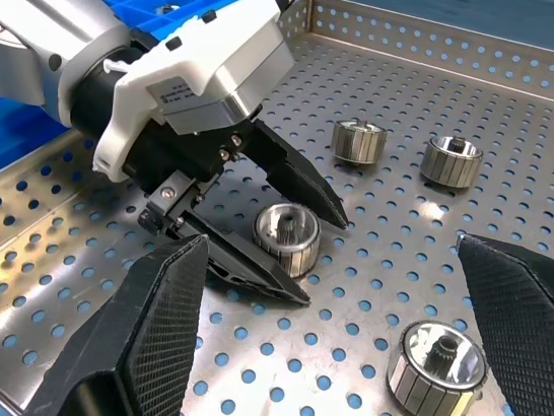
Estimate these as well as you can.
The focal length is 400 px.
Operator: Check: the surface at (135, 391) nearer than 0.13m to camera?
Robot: Yes.
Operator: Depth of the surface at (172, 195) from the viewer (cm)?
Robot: Maybe 18.9cm.
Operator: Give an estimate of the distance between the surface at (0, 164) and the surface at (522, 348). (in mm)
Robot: Best guess: 279mm.
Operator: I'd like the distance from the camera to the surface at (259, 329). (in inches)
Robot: It's about 8.0in away.
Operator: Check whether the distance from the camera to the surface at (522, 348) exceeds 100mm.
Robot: No.
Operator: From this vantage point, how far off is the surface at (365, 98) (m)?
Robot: About 0.355m from the camera.
